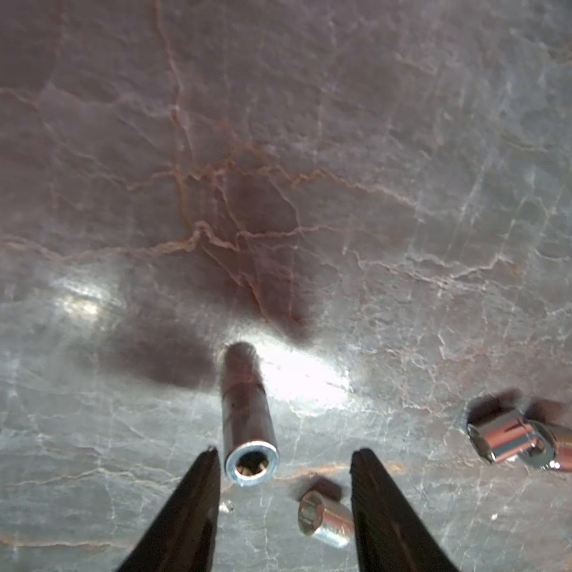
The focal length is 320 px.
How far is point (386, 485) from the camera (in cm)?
7.8
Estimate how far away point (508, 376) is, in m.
0.14
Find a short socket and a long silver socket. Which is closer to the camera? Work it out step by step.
Short socket: at (503, 435), depth: about 13.7 cm
Long silver socket: at (249, 435), depth: about 9.6 cm
Depths: 9.6 < 13.7
Closer to the camera: long silver socket
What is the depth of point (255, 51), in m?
0.08
